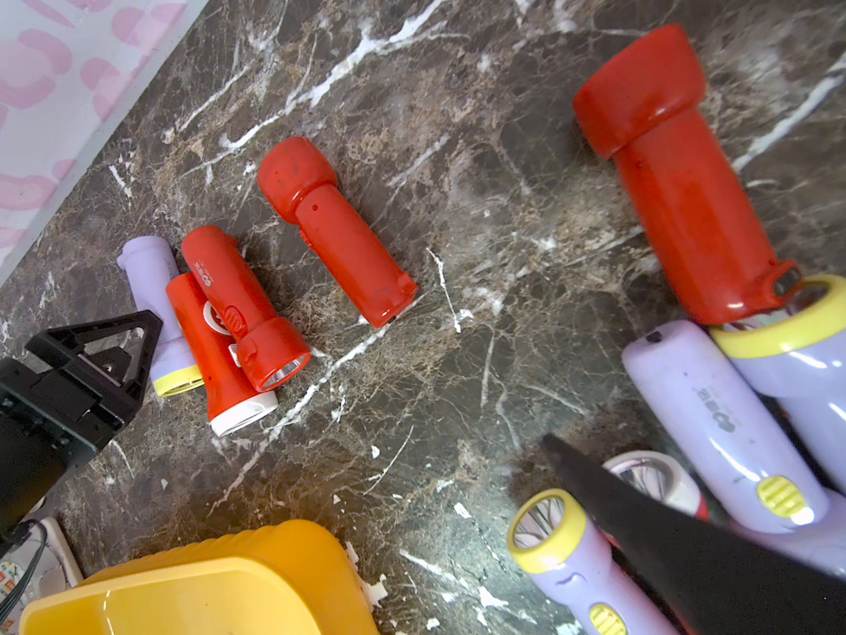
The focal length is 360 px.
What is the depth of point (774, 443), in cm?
15.0
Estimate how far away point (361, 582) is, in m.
0.238
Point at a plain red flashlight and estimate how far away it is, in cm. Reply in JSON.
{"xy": [296, 177], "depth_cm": 22.8}
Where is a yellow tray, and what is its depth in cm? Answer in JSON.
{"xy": [205, 602], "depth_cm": 30.4}
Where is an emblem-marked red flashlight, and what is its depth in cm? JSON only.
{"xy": [272, 351], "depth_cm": 23.9}
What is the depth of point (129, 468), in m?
0.334
